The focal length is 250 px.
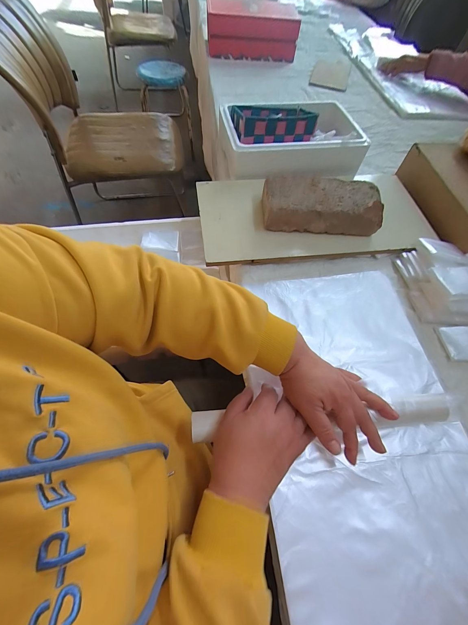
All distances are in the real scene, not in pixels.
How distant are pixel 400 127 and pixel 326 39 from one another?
646 millimetres

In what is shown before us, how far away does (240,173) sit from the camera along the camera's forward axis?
603mm

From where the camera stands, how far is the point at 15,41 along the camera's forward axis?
78.3 centimetres

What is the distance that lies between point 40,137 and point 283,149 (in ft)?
5.665

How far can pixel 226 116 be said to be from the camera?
59.8cm

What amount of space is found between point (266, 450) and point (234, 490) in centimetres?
5.1

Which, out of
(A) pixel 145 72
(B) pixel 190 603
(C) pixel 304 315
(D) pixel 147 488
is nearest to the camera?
(B) pixel 190 603

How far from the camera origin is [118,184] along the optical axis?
137.4 cm

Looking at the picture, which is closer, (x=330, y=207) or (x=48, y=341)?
(x=48, y=341)

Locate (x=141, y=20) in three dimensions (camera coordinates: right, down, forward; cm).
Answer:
(-53.6, -168.0, 148.9)

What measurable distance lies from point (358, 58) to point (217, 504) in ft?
4.609

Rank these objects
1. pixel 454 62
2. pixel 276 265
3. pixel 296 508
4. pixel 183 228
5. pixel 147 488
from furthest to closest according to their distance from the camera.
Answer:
pixel 454 62
pixel 183 228
pixel 276 265
pixel 296 508
pixel 147 488

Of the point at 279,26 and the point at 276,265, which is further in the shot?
the point at 279,26

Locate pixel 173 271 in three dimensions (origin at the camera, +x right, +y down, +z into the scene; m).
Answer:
(-0.069, -0.046, 0.289)

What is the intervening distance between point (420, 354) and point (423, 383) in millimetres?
50

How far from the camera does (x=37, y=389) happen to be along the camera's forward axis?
6.57 inches

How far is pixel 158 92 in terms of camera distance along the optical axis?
6.238 ft

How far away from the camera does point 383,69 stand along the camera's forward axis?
0.900 metres

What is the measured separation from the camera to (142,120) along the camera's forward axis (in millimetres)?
1040

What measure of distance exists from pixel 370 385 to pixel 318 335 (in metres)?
0.106

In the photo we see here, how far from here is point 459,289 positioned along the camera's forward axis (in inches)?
16.34

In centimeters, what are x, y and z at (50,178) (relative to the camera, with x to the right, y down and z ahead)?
(-108.3, -78.8, 149.8)

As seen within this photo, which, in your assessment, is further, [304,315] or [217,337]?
[304,315]
